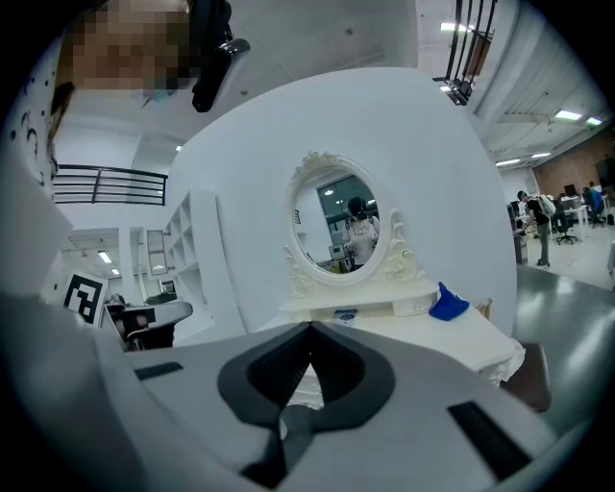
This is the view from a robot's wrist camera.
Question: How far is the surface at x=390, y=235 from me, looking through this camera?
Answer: 57.9 centimeters

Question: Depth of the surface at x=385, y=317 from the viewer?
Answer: 51.8 centimeters

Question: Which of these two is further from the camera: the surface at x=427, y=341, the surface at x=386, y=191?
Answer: The surface at x=386, y=191

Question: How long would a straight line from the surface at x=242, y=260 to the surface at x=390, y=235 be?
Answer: 100.1 centimeters

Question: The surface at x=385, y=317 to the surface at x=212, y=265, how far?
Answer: 122.6 centimeters

